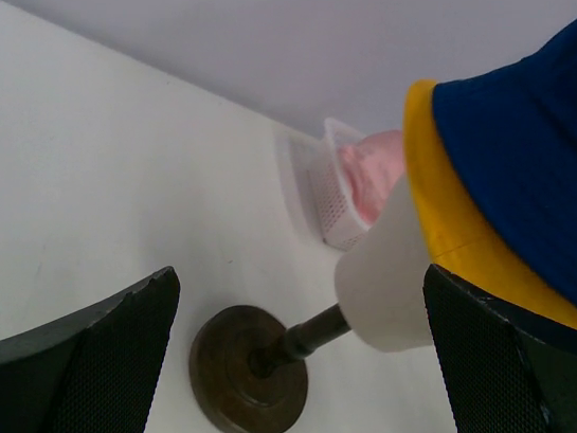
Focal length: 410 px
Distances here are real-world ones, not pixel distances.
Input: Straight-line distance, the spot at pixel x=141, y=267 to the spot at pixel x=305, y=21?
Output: about 50.6 centimeters
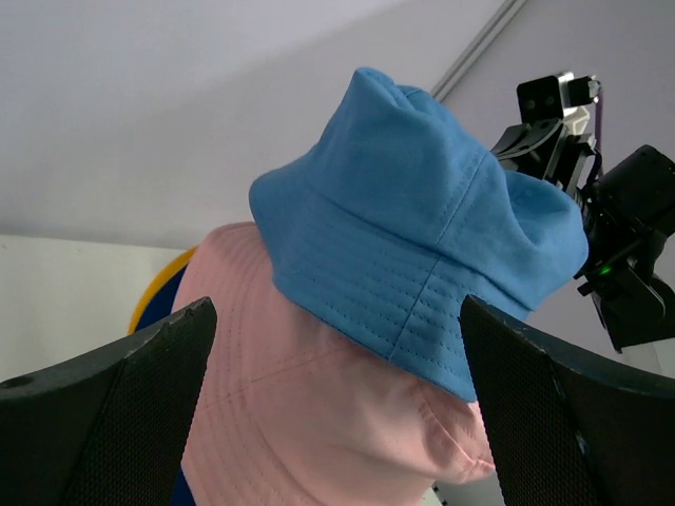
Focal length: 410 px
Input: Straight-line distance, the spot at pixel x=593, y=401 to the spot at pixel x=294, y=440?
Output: about 14.8 centimeters
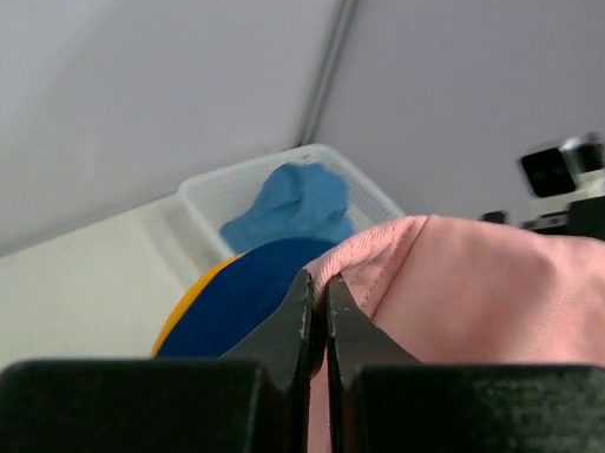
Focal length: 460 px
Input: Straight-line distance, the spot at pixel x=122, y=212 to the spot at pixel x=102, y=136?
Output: about 17.8 centimeters
